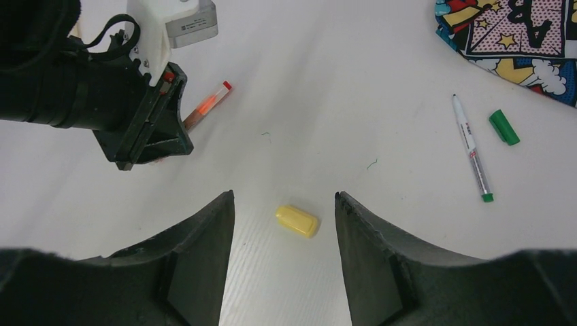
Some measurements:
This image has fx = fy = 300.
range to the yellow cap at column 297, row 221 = 314 millimeters
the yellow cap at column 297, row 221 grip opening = 24 millimeters
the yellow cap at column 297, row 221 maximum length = 49 millimeters
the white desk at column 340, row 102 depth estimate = 373 millimeters
